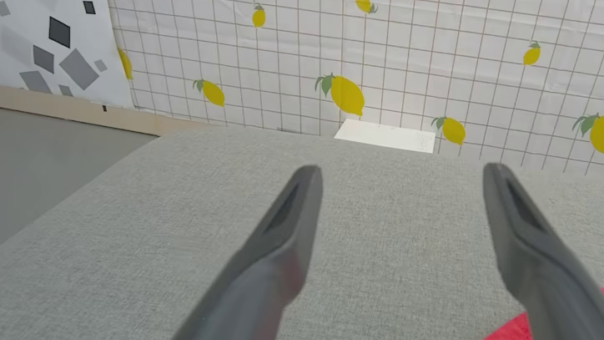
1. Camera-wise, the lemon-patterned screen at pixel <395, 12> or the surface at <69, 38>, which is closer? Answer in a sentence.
That would be the lemon-patterned screen at pixel <395, 12>.
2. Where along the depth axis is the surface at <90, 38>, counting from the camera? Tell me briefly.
109.3 centimeters or so.
